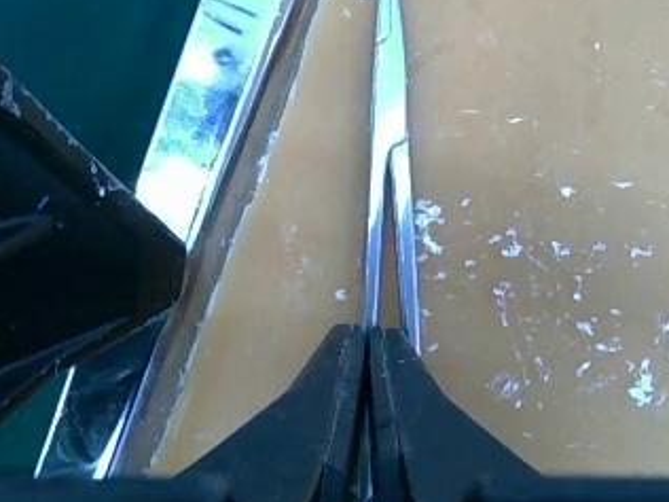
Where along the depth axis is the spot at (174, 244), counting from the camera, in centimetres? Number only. 13
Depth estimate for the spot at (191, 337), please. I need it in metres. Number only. 0.15
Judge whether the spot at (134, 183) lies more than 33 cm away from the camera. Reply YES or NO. NO
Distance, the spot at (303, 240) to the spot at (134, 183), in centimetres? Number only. 3
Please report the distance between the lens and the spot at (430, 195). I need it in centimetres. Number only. 16
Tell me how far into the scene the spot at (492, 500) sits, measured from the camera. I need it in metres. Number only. 0.03
